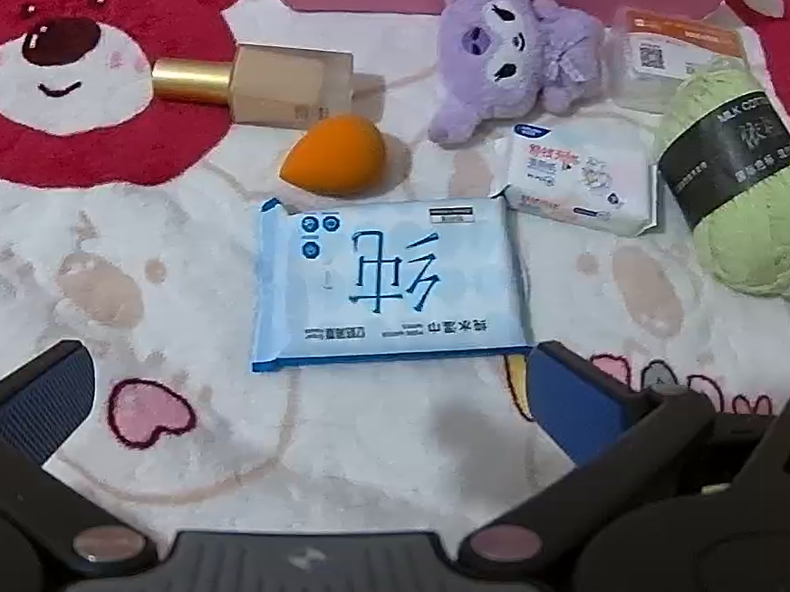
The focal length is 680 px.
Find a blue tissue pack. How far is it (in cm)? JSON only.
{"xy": [388, 282], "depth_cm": 30.1}
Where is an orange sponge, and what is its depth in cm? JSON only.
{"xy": [342, 156], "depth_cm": 32.8}
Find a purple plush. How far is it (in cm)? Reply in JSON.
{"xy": [505, 47], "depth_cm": 34.6}
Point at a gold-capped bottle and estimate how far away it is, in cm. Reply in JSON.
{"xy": [261, 81], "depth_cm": 36.0}
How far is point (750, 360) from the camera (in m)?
0.282
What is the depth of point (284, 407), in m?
0.288
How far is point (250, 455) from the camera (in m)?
0.277
